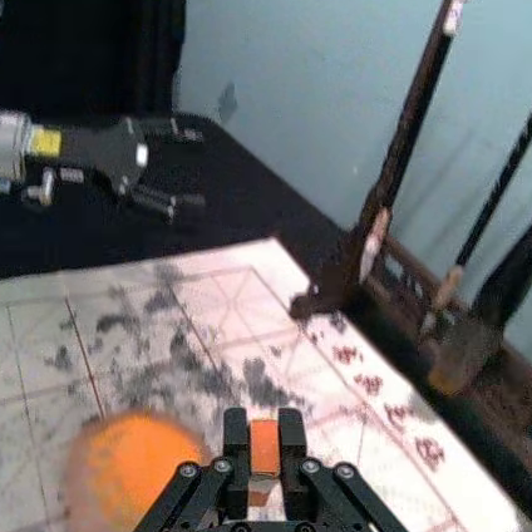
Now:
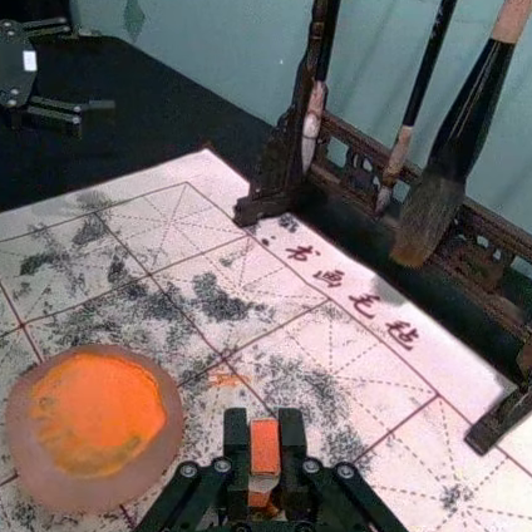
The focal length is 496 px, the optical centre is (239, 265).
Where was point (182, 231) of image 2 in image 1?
[241, 314]
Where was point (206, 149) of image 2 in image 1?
[273, 239]
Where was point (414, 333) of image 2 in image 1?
[441, 453]
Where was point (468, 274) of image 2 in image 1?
[498, 410]
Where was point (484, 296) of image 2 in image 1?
[511, 435]
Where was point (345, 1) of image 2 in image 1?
[420, 133]
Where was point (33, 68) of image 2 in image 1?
[143, 162]
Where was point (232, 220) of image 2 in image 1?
[287, 311]
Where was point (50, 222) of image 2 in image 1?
[128, 286]
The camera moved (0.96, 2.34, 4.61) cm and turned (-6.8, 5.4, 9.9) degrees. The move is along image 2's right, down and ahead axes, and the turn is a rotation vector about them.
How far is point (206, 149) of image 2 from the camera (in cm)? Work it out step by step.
Match in image 1: (273, 239)
Lens distortion: small
Without the rotation = (273, 239) rotated by (6.8, -5.4, -9.9) degrees = (216, 178)
Disparity in y = 178 − 149 = 29 px
Pixels from centre = 178 − 265 = -87 px
Depth = (focal length × move down − pixels from centre × move ahead) / disparity = (496 × 2.34 − (-87) × 4.61) / 29 = (1160.64 − (-401.07)) / 29 = 1561.71 / 29 = 53.9 cm
